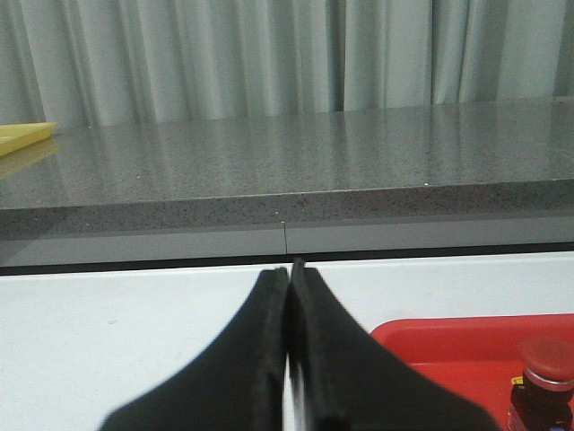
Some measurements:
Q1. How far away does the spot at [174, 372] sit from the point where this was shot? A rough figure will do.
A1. 40 centimeters

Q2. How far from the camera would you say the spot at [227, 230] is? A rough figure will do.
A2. 57 centimeters

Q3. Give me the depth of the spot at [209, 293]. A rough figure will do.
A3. 52 centimeters

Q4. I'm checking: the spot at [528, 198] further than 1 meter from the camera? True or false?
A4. false

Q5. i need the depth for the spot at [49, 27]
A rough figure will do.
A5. 110 centimeters

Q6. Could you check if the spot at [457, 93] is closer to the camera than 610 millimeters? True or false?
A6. false

